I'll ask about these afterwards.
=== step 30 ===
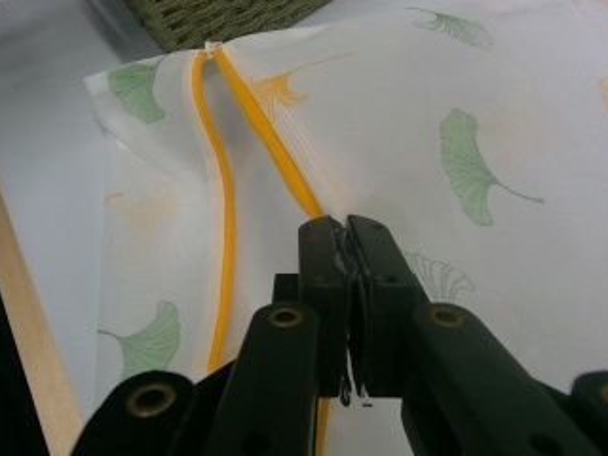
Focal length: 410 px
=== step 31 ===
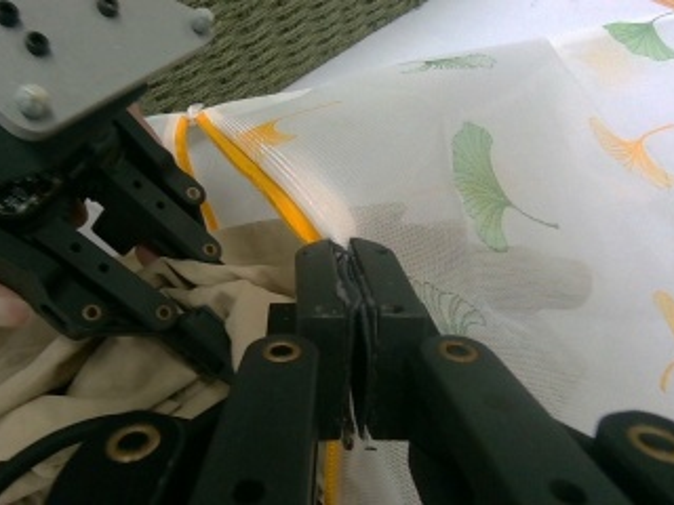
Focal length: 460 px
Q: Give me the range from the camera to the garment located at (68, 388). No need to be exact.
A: About 16 centimetres.
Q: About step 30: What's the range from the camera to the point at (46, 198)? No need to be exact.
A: About 27 centimetres.
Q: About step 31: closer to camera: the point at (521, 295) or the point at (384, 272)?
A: The point at (384, 272).
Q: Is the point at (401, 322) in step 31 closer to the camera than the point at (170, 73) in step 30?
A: Yes.
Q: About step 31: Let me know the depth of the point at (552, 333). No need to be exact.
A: About 23 centimetres.
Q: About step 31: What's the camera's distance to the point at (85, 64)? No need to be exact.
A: About 9 centimetres.
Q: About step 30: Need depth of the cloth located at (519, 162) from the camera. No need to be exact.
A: About 23 centimetres.
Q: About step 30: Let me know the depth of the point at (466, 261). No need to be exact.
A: About 22 centimetres.
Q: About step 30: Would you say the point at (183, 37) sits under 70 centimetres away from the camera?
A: Yes.
